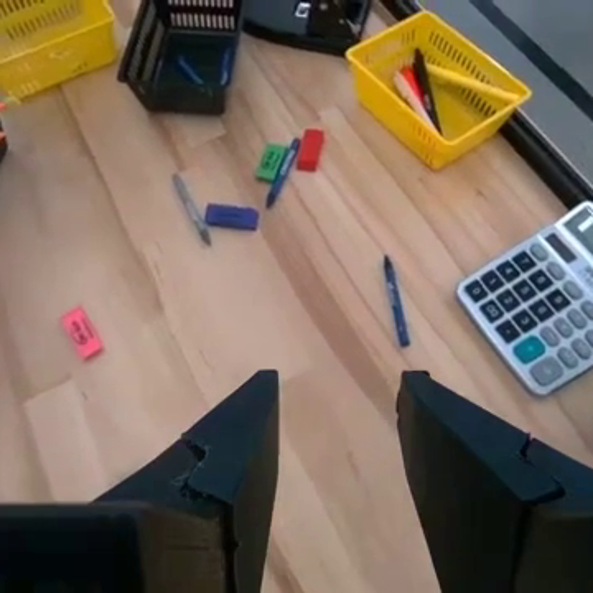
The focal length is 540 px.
- Panning which way, left or right, would be a mistake if you want the pink eraser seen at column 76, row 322 centred in the shot?
- Right
- Starting from the centre of the picture, which direction leads toward the pink eraser, right or left?
- Left
